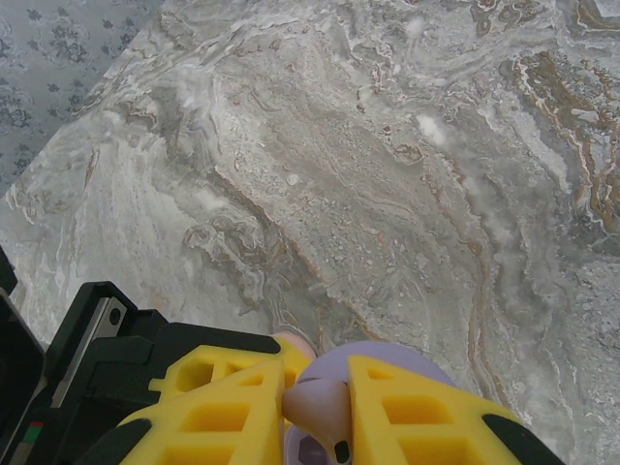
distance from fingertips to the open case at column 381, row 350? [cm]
2.2
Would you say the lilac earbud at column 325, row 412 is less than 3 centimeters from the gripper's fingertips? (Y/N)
Y.
